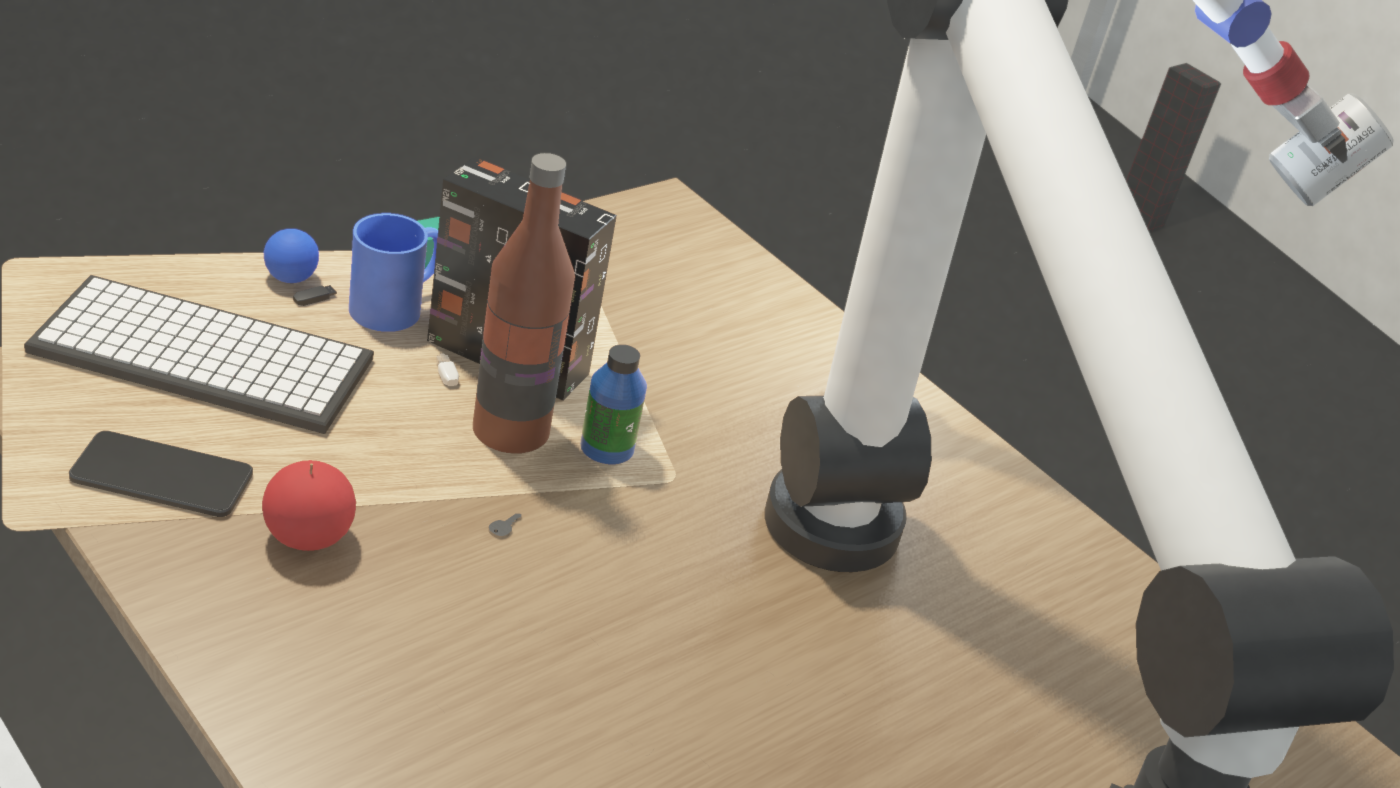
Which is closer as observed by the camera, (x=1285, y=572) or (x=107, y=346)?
(x=1285, y=572)

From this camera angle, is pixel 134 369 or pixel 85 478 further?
pixel 134 369

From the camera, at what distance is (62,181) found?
11.297ft

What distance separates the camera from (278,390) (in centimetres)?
161.5

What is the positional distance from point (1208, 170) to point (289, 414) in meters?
3.248

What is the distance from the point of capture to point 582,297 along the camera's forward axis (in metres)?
1.634

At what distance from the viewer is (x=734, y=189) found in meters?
3.902

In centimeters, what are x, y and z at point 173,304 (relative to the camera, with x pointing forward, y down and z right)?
(168.9, -8.9, -52.6)

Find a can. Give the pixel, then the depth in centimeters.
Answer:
[1320,164], 181.7 centimeters

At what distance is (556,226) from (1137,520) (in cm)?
196.5

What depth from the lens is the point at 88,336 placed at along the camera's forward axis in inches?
63.98

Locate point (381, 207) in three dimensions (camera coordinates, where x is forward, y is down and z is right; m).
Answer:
(3.578, -0.395, -0.674)

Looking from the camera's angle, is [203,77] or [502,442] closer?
[502,442]

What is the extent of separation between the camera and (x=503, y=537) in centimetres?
152.9

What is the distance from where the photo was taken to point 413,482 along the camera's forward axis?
1.568m

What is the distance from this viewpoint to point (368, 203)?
11.748 ft

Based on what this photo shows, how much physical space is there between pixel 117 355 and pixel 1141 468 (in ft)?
3.279

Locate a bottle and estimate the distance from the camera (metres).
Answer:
[526,322], 1.533 metres

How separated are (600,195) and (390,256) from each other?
211.1cm
